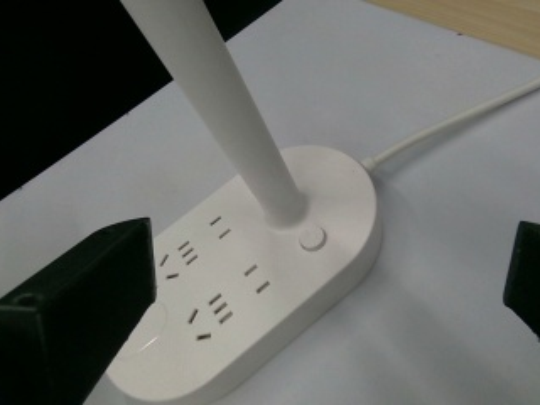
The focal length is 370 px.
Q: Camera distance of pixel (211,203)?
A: ~23.8 centimetres.
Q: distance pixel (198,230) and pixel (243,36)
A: ~26.5 centimetres.
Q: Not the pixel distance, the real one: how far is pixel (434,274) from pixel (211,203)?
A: ~13.9 centimetres.
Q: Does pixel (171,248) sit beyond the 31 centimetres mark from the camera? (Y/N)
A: N.
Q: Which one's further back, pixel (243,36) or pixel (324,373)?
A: Pixel (243,36).
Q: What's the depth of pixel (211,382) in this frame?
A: ~17.7 centimetres.
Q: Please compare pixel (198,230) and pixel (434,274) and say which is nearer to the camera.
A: Pixel (434,274).
